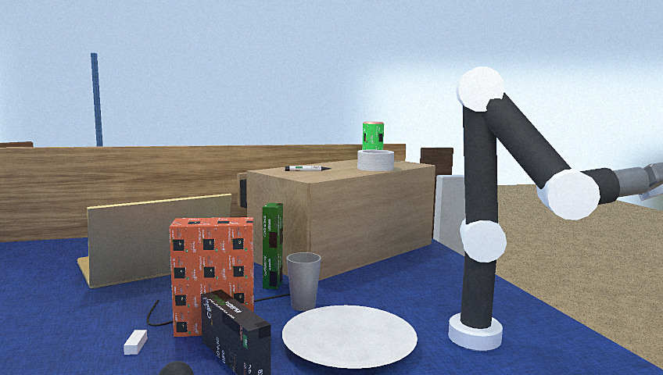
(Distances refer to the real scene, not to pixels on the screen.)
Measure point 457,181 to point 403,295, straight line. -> Approx. 3 feet
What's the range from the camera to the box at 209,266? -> Approx. 3 feet
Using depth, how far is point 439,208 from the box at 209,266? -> Approx. 4 feet
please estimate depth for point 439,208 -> Approx. 7 feet
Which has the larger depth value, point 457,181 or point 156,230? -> Point 457,181
